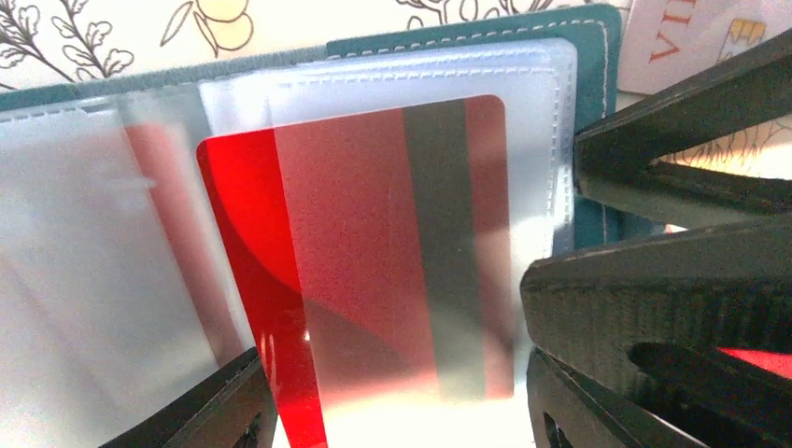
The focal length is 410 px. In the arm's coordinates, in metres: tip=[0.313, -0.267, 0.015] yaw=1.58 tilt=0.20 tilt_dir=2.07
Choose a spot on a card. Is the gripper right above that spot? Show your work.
Card: pixel (685, 35)
Going straight down, the gripper lands at: (405, 368)
Gap right in the picture ≈ 0.062 m
Gap up in the picture ≈ 0.072 m
Picture right, in the arm's axes = (cos(yaw), sin(yaw)) = (cos(1.58), sin(1.58)) = (-0.009, 1.000)
Picture up, in the arm's axes = (-sin(yaw), cos(yaw)) = (-1.000, -0.009)
Move = gap right · picture right + gap up · picture up = 0.062 · (-0.009, 1.000) + 0.072 · (-1.000, -0.009) = (-0.073, 0.061) m
New position = tip + move = (0.313, -0.267) + (-0.073, 0.061) = (0.240, -0.206) m
Length of the move = √((-0.073)² + 0.061²) = 0.095 m
Lined up (within 0.02 m)? 0.095 ≥ 0.02, so no
